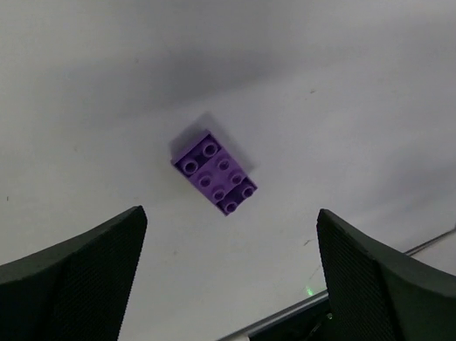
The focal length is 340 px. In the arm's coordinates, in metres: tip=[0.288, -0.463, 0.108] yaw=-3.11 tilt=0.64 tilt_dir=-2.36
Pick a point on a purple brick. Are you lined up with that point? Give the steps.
Purple brick: at (203, 162)
Going straight down, the gripper lands at: (169, 143)
Error right in the picture ~ 0.016 m
Error up in the picture ~ -0.011 m
Picture right, in the arm's axes = (cos(yaw), sin(yaw)) = (cos(-3.11), sin(-3.11)) = (-1.000, -0.032)
Picture up, in the arm's axes = (-sin(yaw), cos(yaw)) = (0.032, -1.000)
Move = error right * picture right + error up * picture up = 0.016 * (-1.000, -0.032) + (-0.011) * (0.032, -1.000) = (-0.016, 0.010) m
Target = tip + move = (0.288, -0.463) + (-0.016, 0.010) = (0.272, -0.453) m
Distance to move = sqrt((-0.016)**2 + 0.010**2) = 0.019 m
Lined up (within 0.02 m)? 0.019 < 0.02, so yes
